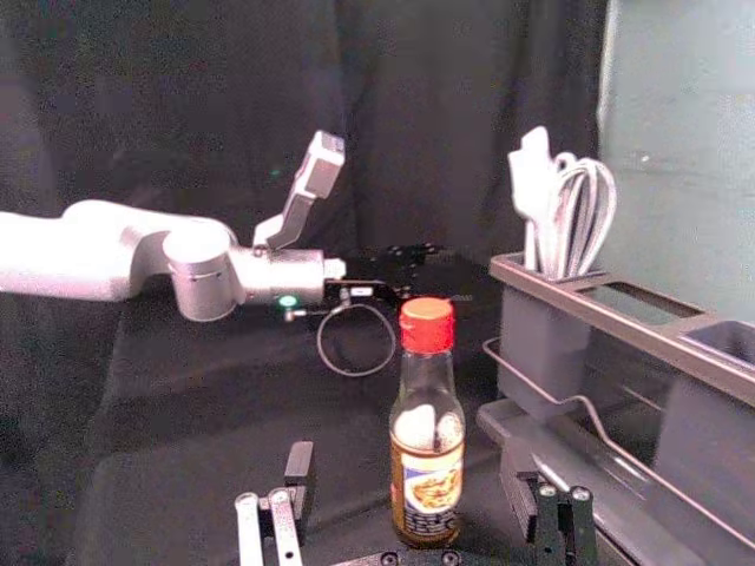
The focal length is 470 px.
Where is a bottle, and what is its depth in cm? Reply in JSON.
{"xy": [426, 473], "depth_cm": 27.3}
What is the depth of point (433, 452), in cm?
26.8
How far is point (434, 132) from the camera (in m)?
0.895
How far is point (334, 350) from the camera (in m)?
0.565
